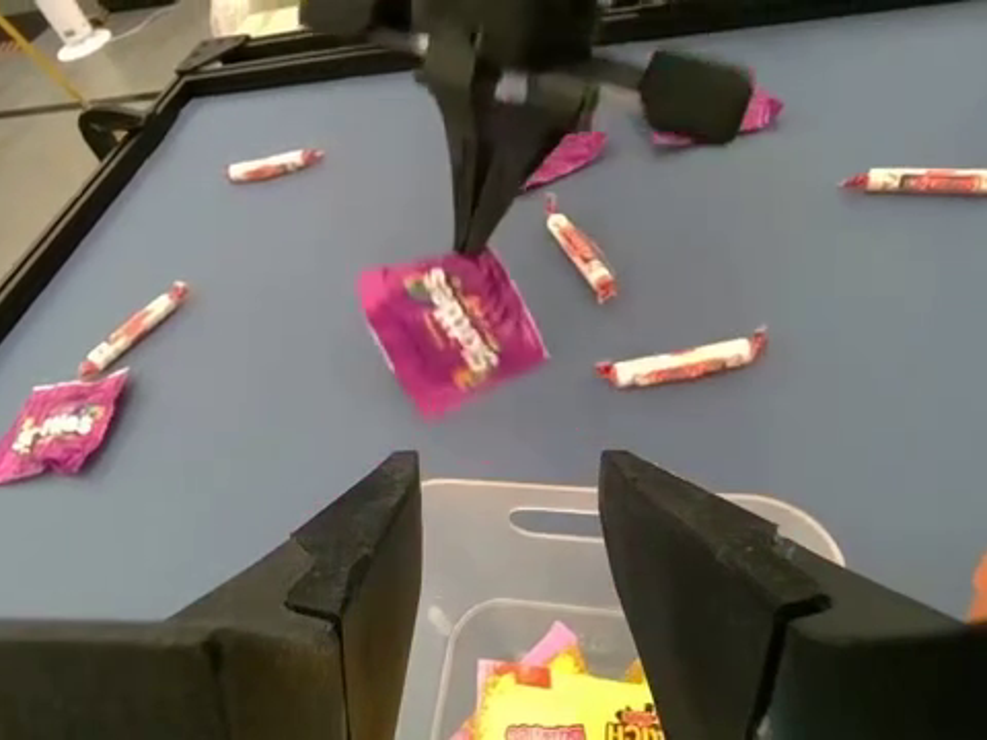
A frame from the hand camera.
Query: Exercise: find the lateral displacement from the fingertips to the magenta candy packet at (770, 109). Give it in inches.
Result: 7.6 to the right
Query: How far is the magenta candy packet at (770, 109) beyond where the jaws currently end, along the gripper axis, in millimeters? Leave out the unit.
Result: 361
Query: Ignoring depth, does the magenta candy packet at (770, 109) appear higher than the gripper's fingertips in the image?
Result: yes
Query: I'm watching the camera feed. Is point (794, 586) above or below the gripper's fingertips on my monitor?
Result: below
